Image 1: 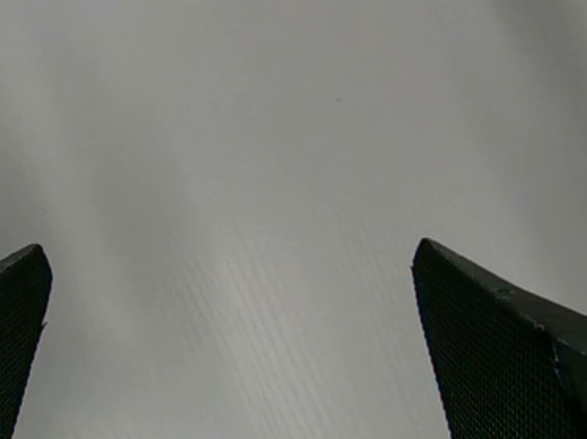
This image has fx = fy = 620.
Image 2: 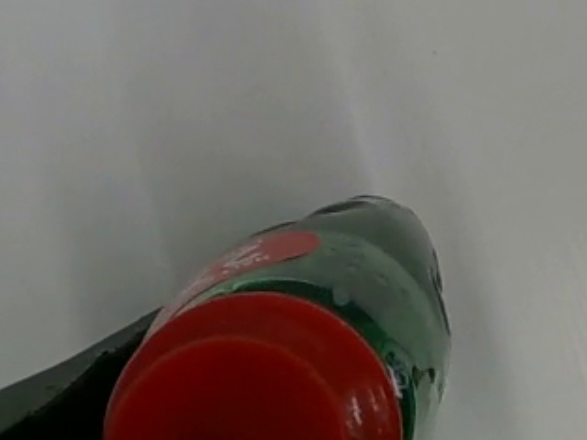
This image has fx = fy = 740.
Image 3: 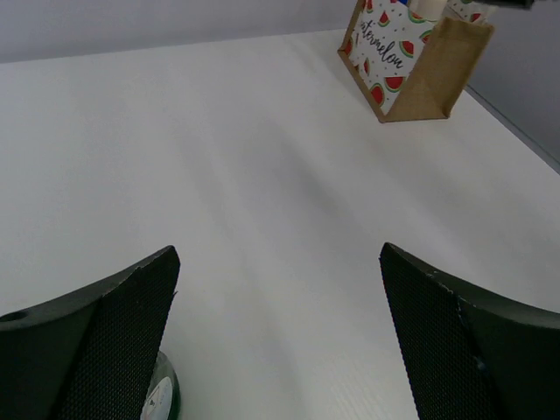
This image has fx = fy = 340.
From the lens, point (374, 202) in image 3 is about 454 mm away.
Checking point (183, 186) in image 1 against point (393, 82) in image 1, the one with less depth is point (183, 186) in image 1.
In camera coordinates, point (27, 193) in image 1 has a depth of 264 mm.
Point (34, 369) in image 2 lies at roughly 255 mm from the camera.
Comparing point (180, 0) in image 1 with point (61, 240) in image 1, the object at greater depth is point (180, 0) in image 1.
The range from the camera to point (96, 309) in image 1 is 270 mm.
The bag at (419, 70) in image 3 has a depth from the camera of 492 mm.
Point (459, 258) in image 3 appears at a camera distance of 421 mm.
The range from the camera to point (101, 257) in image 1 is 275 mm.
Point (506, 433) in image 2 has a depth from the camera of 242 mm.
